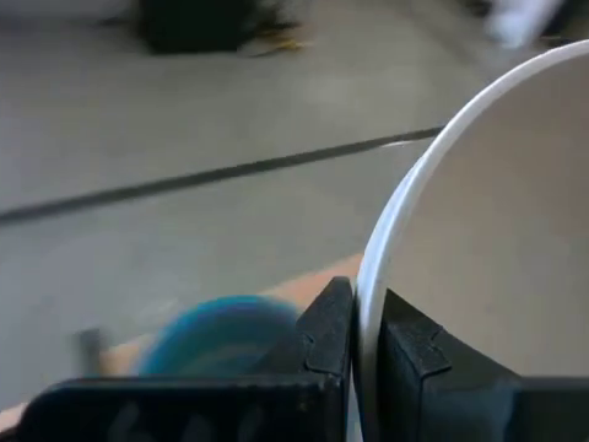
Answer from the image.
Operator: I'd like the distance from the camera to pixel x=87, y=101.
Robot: About 201 cm
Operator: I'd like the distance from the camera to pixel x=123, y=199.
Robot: About 163 cm
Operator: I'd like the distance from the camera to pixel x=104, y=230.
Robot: About 153 cm
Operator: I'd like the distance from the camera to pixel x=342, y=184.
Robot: About 189 cm
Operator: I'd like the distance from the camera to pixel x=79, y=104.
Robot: About 198 cm
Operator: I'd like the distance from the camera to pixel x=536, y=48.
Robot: About 303 cm
